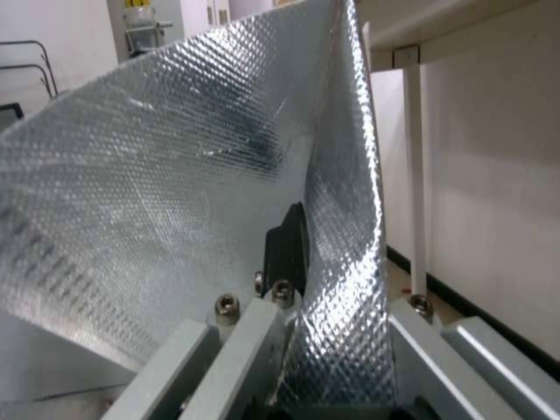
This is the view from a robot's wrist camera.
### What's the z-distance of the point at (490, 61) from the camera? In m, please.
I'd estimate 0.77 m.

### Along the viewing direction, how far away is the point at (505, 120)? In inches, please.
30 in, roughly.

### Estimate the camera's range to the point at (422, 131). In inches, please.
About 41 in.

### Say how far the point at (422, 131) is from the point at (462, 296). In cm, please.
Somewhere around 47 cm.

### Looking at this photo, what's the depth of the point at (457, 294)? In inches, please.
40 in.

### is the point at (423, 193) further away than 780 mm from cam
Yep

